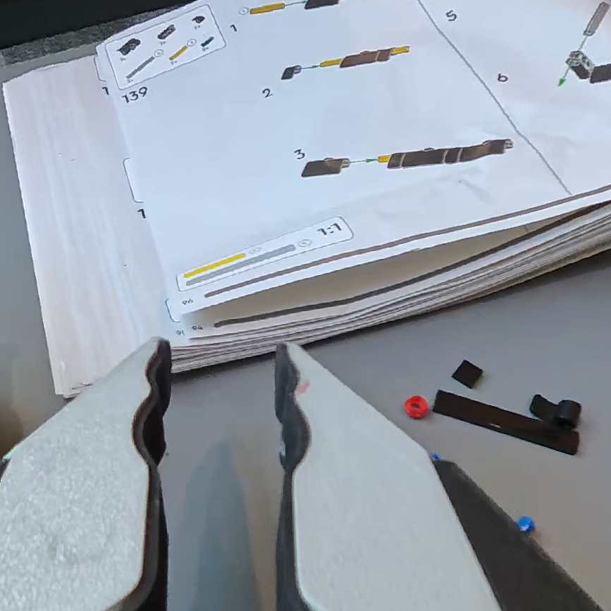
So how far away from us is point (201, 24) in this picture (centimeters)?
About 30.1 centimeters
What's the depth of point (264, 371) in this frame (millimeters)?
About 209 millimeters
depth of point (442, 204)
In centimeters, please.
About 22.0 centimeters
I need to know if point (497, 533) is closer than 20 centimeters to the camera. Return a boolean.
True
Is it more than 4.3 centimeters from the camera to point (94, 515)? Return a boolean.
True
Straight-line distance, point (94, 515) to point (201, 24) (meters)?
About 0.279 meters
